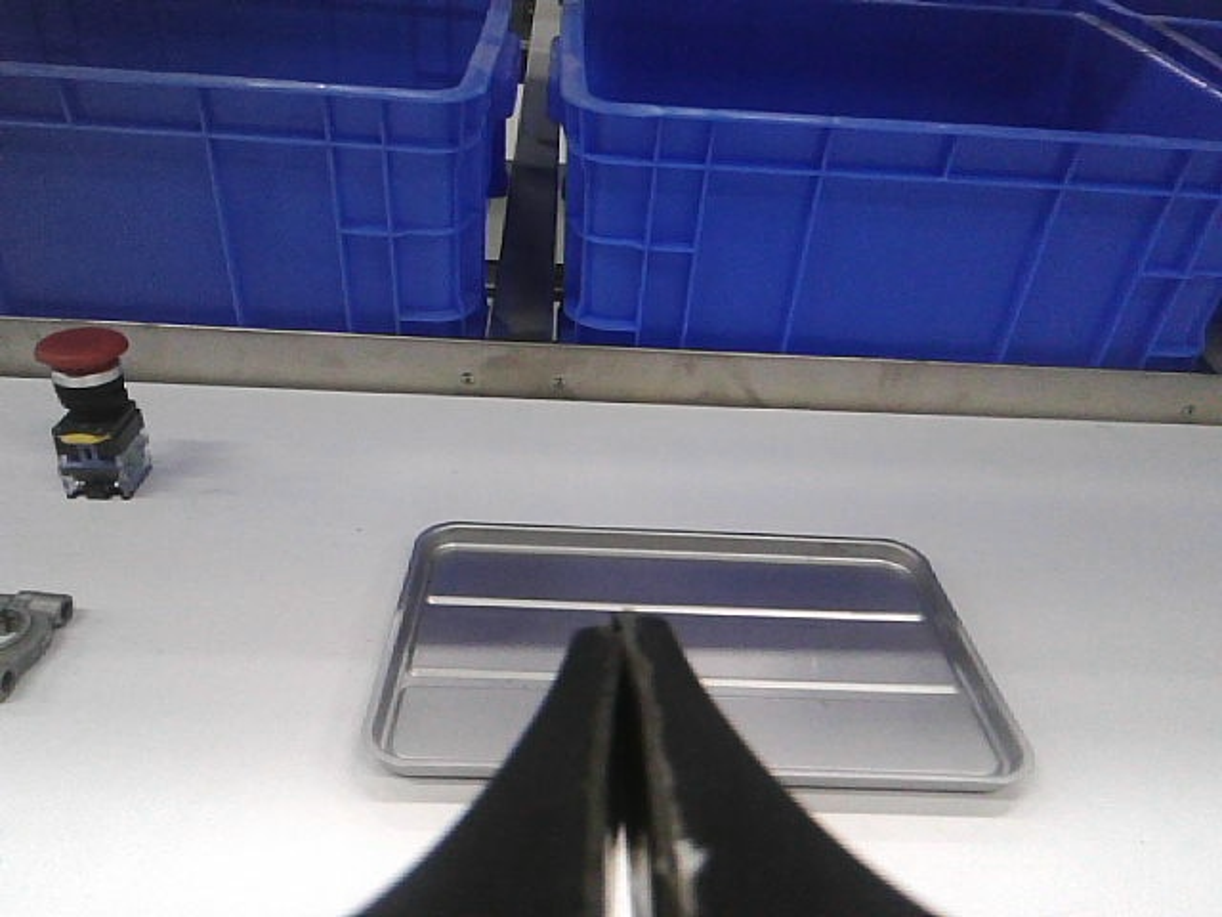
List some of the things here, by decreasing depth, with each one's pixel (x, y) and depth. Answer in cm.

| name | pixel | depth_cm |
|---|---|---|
| blue plastic bin | [802, 176] | 52.0 |
| blue plastic bin | [333, 165] | 50.9 |
| black and red cylinder | [100, 442] | 44.1 |
| gray metal tray | [842, 663] | 38.3 |

